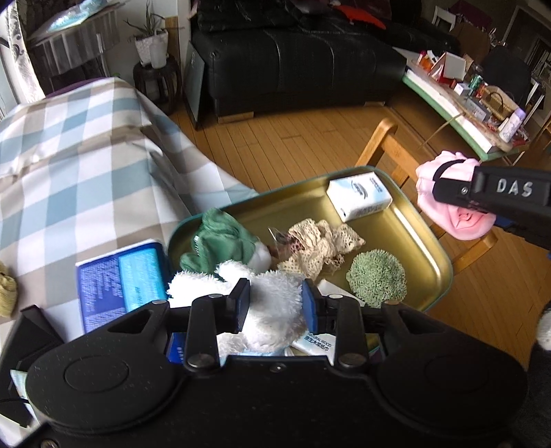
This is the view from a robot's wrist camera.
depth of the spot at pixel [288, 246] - 10 in
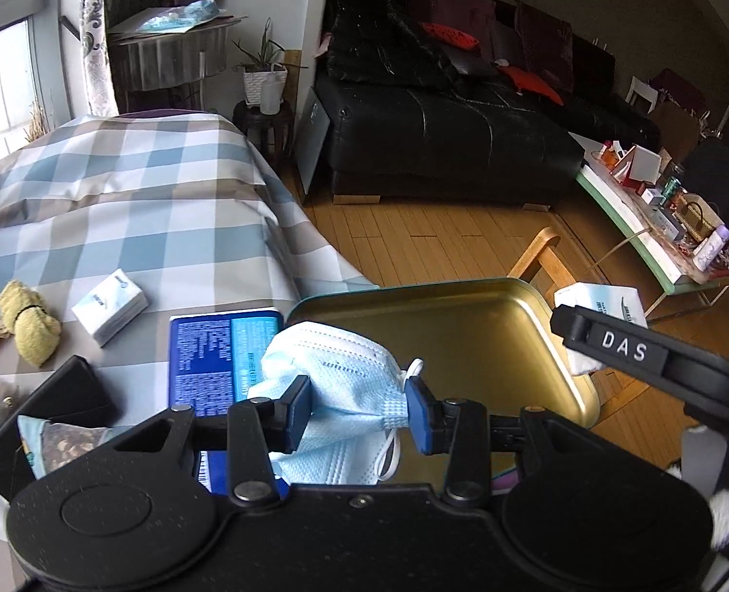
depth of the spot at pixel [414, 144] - 37 in
